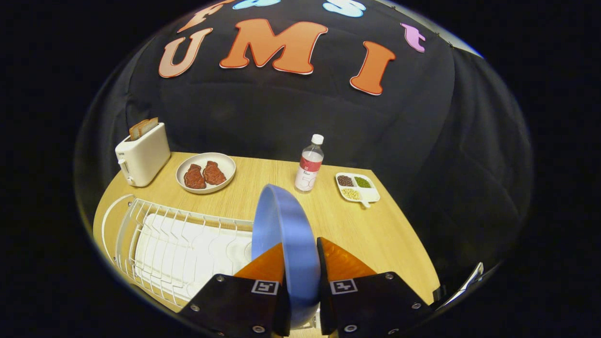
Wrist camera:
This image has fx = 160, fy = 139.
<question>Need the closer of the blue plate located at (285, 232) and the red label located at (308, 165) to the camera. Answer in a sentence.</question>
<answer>The closer one is the blue plate.</answer>
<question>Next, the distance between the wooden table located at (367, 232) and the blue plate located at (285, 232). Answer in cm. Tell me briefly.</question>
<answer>Around 34.4 cm, point to point.</answer>
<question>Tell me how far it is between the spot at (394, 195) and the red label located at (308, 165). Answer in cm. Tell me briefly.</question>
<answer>Just about 70.4 cm.</answer>
